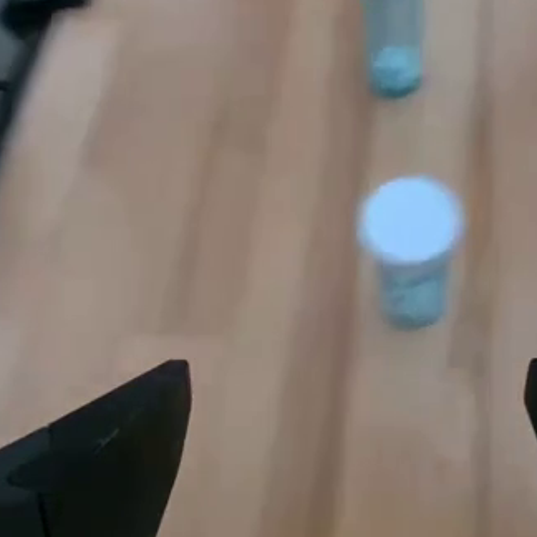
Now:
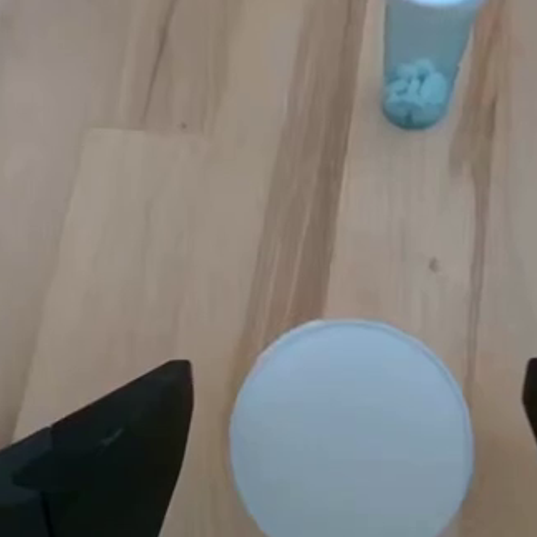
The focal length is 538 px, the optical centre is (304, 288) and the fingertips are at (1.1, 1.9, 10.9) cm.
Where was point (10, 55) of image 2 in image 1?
[59, 270]
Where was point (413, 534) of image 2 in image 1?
out of view
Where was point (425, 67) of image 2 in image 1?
[419, 275]
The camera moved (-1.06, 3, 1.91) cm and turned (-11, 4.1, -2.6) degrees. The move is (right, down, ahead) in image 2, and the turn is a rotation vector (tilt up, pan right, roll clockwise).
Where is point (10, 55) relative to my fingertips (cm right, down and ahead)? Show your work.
Match in image 1: (59, 270)
Lens distortion: small
With the camera's turn undone = (59, 270) rotated by (11, -4.1, 2.6) degrees = (7, 149)
Disparity in y = 149 - 55 = 94 px
Pixels from centre = 149 - 288 = -139 px
Depth = (focal length * move down - pixels from centre * move ahead) / disparity = (538 * 3 - (-139) * 1.91) / 94 = (1614 - (-265.49)) / 94 = 1879.49 / 94 = 20.0 cm
Right of the camera ≈ -11.1 cm
Down from the camera ≈ -8.8 cm
From the fingertips = (right, down, depth) - fingertips = (-11.1, -8.8, 20.0) - (1.1, 1.9, 10.9) = (-12.2, -10.7, 9.1) cm
Between the fingers? no
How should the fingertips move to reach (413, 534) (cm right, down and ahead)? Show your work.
Match in image 1: out of view, so can't triangulate
Estimated depth ≈ 9.3 cm
Right of the camera = (x - centre x) * depth / focal length = (413 - 304) * 9.3 / 538 = 1.9 cm
Down from the camera = (y - centre y) * depth / focal length = (534 - 288) * 9.3 / 538 = 4.3 cm
From the fingertips = (right, down, depth) - fingertips = (1.9, 4.3, 9.3) - (1.1, 1.9, 10.9) = (0.8, 2.4, -1.6) cm
Between the fingers? maybe
